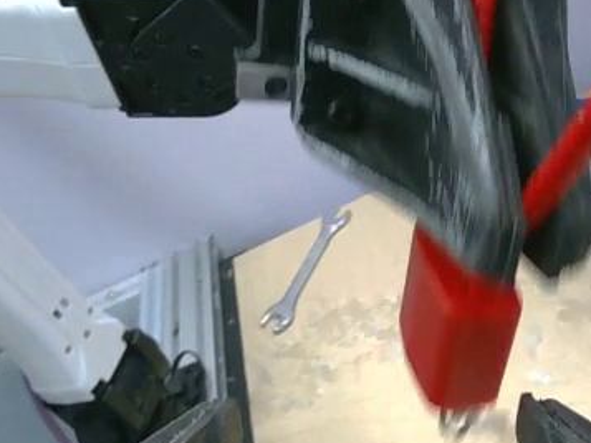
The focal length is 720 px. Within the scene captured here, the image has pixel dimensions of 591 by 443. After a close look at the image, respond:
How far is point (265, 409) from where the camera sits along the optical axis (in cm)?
66.3

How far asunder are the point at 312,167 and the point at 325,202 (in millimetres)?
48

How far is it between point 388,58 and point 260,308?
0.62 metres

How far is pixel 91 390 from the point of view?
54.6cm

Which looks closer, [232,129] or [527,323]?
[527,323]

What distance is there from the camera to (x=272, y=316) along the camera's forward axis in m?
0.75

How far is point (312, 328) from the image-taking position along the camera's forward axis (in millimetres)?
712

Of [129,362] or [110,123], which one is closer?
[129,362]

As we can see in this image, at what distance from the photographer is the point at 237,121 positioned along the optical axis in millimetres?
804

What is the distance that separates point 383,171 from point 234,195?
69.9 cm

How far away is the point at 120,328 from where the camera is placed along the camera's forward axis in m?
0.58

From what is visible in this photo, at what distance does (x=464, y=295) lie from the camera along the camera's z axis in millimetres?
141

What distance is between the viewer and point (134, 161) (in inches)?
32.17

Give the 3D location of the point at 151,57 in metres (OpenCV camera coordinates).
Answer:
(-0.056, -0.066, 0.298)

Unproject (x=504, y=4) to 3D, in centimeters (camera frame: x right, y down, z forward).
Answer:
(4.1, -4.3, 13.8)

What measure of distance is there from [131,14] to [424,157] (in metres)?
0.18

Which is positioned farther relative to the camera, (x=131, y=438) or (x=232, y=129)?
(x=232, y=129)

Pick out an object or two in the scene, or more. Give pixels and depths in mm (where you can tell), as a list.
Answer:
- tiny silvery key (454, 419)
- silver spanner (305, 270): 775 mm
